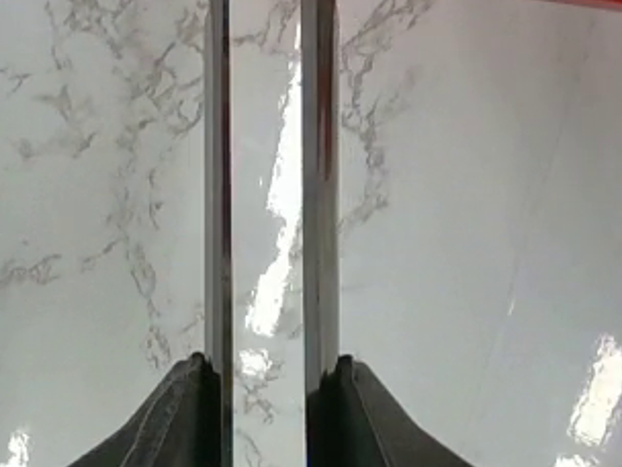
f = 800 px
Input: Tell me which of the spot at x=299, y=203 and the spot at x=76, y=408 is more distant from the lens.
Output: spot at x=76, y=408
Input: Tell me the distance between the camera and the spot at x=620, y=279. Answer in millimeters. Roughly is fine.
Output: 283
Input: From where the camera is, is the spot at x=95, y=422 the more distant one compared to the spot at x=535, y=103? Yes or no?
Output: yes
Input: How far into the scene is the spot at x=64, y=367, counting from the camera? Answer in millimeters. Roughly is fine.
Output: 359
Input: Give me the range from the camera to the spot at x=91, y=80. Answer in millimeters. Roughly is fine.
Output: 323
